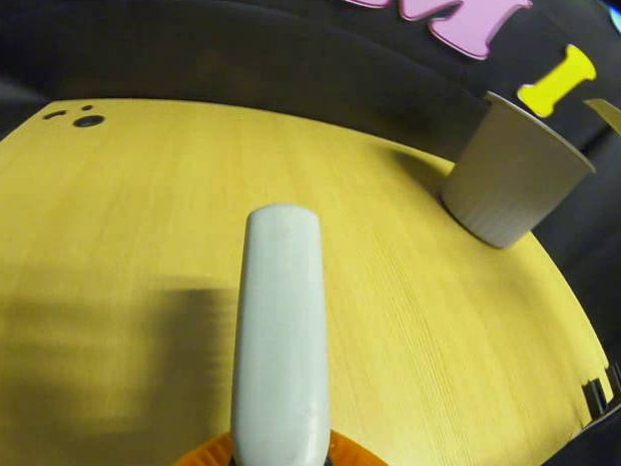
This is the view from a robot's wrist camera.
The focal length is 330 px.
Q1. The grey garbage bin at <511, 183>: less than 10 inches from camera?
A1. No.

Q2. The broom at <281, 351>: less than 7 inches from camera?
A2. Yes.

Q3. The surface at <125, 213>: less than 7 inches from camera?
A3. No.

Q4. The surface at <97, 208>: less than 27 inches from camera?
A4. Yes.

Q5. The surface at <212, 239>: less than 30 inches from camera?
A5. Yes.

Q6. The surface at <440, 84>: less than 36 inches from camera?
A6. Yes.

